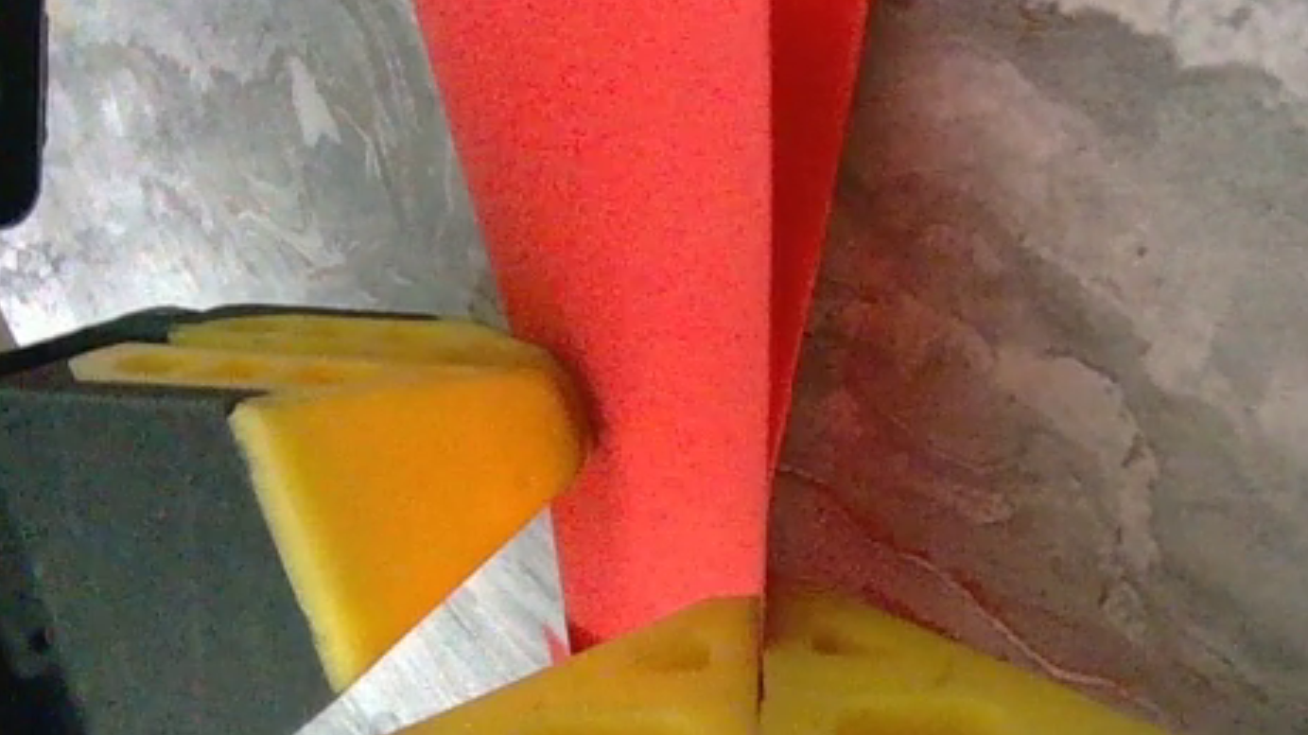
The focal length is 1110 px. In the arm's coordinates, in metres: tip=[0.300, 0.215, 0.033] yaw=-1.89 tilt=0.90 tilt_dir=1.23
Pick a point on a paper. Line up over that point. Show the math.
Paper: pixel (648, 253)
Spot straight below the gripper: (920, 547)
Error right in the image ≈ -0.039 m
Error up in the image ≈ 0.018 m
Image right, in the arm's axes = (cos(yaw), sin(yaw)) = (cos(-1.89), sin(-1.89)) = (-0.314, -0.949)
Image up, in the arm's axes = (-sin(yaw), cos(yaw)) = (0.949, -0.314)
Move = error right * image right + error up * image up = -0.039 * (-0.314, -0.949) + 0.018 * (0.949, -0.314) = (0.029, 0.031) m
Target = tip + move = (0.300, 0.215) + (0.029, 0.031) = (0.329, 0.246) m
Distance to move = sqrt(0.029^2 + 0.031^2) = 0.042 m
Lined up before the move (within 0.02 m)? 0.042 >= 0.02, so no
